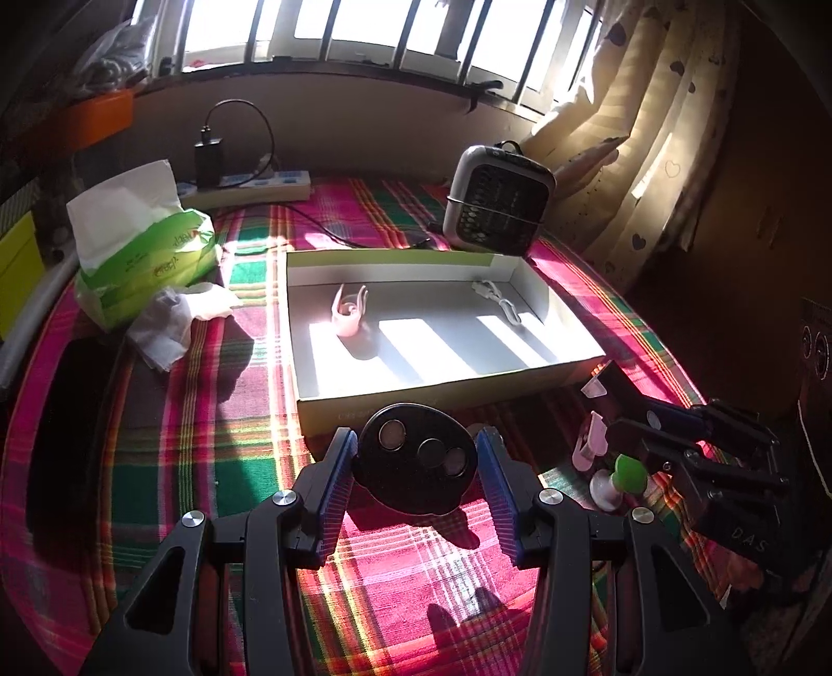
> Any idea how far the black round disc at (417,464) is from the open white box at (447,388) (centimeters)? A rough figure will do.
8 cm
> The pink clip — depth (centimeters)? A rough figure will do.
24 cm
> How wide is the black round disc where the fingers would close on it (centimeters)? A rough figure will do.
4 cm
